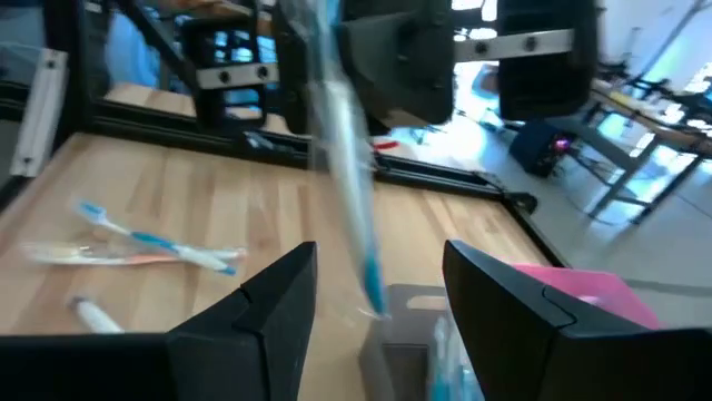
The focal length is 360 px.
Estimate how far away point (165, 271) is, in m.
0.359
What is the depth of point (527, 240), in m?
0.642
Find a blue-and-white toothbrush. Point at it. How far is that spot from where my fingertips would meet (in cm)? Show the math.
Where the fingertips would meet: pixel (390, 260), depth ~ 10.9 cm
Blue-and-white toothbrush: pixel (92, 212), depth ~ 38.6 cm
Ahead = object depth - fingertip depth = 38.6 - 10.9 = 27.7 cm
Right of the fingertips ~ -29.1 cm
Down from the fingertips ~ -0.3 cm
Distance = sqrt(ahead**2 + right**2 + down**2) = sqrt(27.7**2 + (-29.1)**2 + (-0.3)**2) = 40.2 cm
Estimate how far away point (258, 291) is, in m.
0.074
